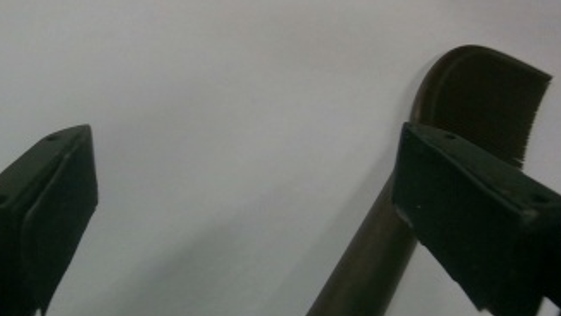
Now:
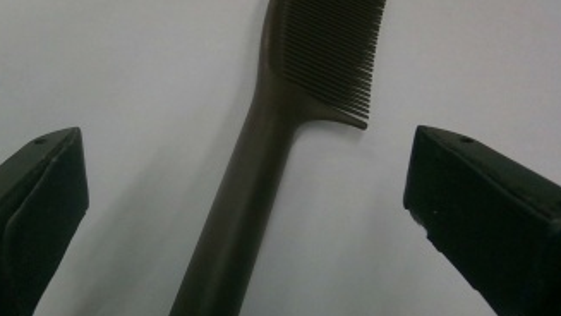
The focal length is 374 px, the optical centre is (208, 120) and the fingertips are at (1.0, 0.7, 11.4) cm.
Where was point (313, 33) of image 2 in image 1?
[462, 117]
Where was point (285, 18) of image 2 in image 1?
[435, 100]
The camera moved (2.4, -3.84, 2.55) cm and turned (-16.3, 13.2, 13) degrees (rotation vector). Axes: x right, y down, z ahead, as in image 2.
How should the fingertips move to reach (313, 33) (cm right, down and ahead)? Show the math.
Match in image 1: (462, 117)
Lens distortion: small
With the camera's turn undone = (462, 117) rotated by (16.3, -13.2, -13) degrees = (345, -31)
Shift in y = -31 − 33 = -64 px
Pixels from centre = -31 − 120 = -151 px
Depth = (focal length × move down − pixels from centre × move ahead) / shift = (374 × (-3.84) − (-151) × 2.55) / (-64) = (-1436.16 − (-385.05)) / (-64) = -1051.11 / (-64) = 16.4 cm
Right of the camera = (x − centre x) × depth / focal length = (313 − 208) × 16.4 / 374 = 4.6 cm
Down from the camera = (y − centre y) × depth / focal length = (33 − 120) × 16.4 / 374 = -3.8 cm
From the fingertips = (right, down, depth) − fingertips = (4.6, -3.8, 16.4) − (1.0, 0.7, 11.4) = (3.6, -4.5, 5.0) cm
Between the fingers? no
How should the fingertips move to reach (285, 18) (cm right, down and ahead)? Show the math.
Match in image 1: (435, 100)
Lens distortion: small
With the camera's turn undone = (435, 100) rotated by (16.3, -13.2, -13) degrees = (320, -44)
Shift in y = -44 − 18 = -62 px
Pixels from centre = -44 − 120 = -164 px
Depth = (focal length × move down − pixels from centre × move ahead) / shift = (374 × (-3.84) − (-164) × 2.55) / (-62) = (-1436.16 − (-418.2)) / (-62) = -1017.96 / (-62) = 16.4 cm
Right of the camera = (x − centre x) × depth / focal length = (285 − 208) × 16.4 / 374 = 3.4 cm
Down from the camera = (y − centre y) × depth / focal length = (18 − 120) × 16.4 / 374 = -4.5 cm
From the fingertips = (right, down, depth) − fingertips = (3.4, -4.5, 16.4) − (1.0, 0.7, 11.4) = (2.4, -5.2, 5.0) cm
Between the fingers? no
